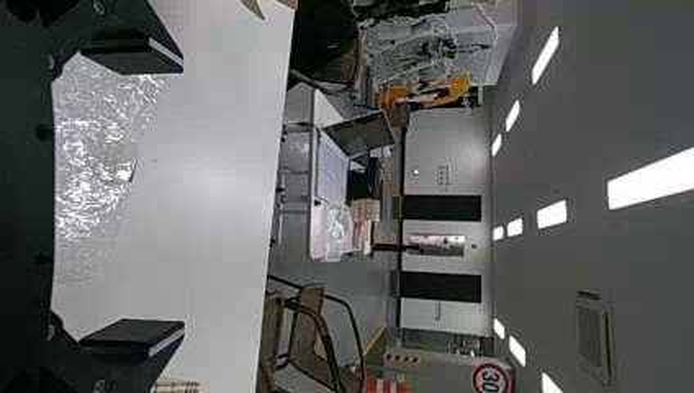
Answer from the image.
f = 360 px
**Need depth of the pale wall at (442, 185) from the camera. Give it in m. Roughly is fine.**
Roughly 9.7m from the viewpoint.

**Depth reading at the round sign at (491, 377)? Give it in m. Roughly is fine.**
I'd estimate 4.3m.

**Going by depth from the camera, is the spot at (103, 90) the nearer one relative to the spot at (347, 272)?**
Yep

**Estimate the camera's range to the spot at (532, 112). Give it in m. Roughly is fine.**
Depth: 6.1m.

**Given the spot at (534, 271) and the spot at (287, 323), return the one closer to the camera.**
Looks like the spot at (287, 323).

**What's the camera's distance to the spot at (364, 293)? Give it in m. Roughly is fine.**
6.4m.

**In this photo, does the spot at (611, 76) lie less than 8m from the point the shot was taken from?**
Yep

